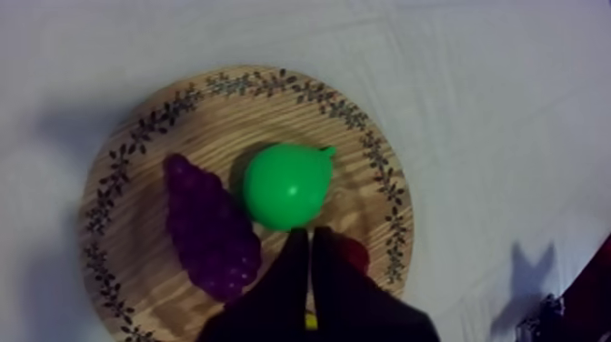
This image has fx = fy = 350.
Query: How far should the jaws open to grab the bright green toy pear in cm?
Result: ~6.8cm.
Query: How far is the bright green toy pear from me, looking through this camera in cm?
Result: ~26.9cm.
